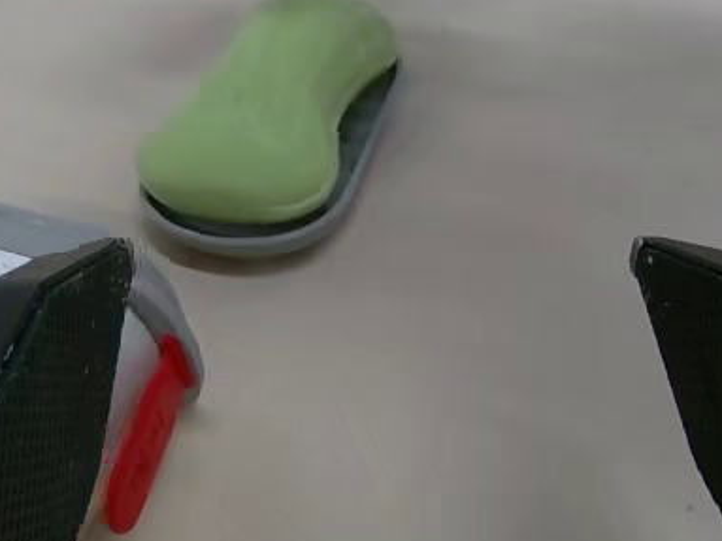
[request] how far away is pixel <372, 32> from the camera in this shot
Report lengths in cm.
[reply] 22.0 centimeters
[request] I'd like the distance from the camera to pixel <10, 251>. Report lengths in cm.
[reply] 14.1 centimeters
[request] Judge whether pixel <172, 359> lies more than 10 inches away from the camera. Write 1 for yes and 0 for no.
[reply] 0
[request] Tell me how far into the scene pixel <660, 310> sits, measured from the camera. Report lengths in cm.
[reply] 10.1 centimeters
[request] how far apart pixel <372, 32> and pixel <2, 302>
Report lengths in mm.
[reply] 170 millimeters
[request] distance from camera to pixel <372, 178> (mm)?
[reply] 218 millimeters
